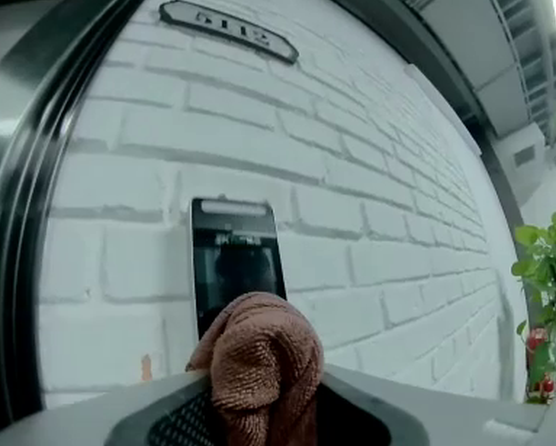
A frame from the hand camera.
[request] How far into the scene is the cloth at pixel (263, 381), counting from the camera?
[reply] ~7.1cm
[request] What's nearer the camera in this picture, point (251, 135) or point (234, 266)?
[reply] Point (234, 266)
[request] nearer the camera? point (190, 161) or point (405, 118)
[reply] Point (190, 161)
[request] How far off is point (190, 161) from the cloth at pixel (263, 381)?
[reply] ~19.4cm
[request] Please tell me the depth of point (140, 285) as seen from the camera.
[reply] ~13.9cm
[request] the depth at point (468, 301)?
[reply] ~46.2cm
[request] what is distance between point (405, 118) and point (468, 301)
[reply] ~59.8cm
